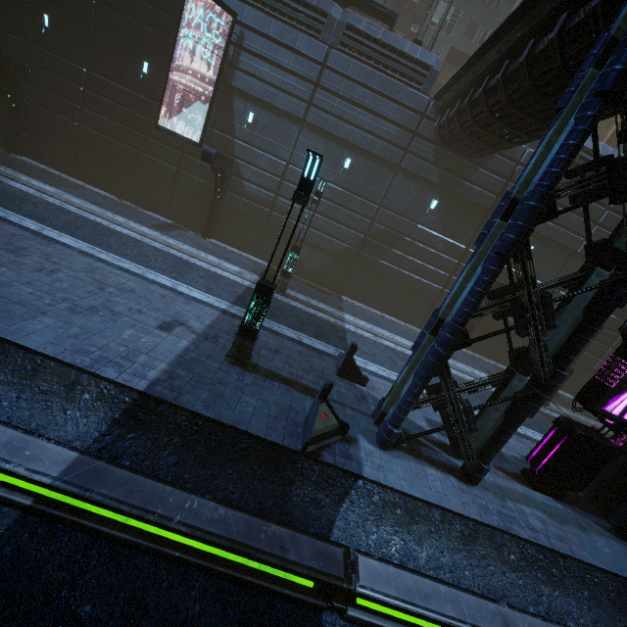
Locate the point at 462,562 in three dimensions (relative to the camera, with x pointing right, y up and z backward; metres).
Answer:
(3.28, -5.47, -6.88)

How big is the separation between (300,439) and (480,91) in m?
13.6

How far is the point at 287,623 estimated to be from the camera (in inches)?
195

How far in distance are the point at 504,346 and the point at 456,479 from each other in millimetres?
16363

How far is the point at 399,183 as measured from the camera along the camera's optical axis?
60.6 feet

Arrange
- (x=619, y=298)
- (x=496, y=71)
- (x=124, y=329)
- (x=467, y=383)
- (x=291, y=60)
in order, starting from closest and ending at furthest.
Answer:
(x=619, y=298) < (x=124, y=329) < (x=467, y=383) < (x=496, y=71) < (x=291, y=60)

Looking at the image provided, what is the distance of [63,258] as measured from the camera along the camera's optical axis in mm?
10055

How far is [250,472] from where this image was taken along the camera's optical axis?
6562 millimetres

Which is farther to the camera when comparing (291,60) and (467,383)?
(291,60)

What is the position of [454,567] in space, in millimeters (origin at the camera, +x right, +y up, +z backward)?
(3036, -5490, -6770)

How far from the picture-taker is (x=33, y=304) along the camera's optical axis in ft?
24.7

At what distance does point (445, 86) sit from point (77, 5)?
19.4 m

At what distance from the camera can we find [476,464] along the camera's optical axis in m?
8.05

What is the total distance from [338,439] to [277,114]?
1763 centimetres

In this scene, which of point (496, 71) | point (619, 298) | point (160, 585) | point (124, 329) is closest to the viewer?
point (160, 585)

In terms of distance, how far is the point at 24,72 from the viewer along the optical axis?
56.2 ft

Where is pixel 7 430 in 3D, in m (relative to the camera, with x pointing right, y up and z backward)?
(-4.97, -1.90, -5.09)

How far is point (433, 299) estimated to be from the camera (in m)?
20.7

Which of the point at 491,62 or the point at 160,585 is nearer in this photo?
the point at 160,585

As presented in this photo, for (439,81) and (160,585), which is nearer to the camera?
(160,585)

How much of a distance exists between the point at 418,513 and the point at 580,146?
8.01 meters

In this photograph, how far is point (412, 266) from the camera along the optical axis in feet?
65.1

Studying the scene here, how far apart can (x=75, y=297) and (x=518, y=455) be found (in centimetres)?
1473
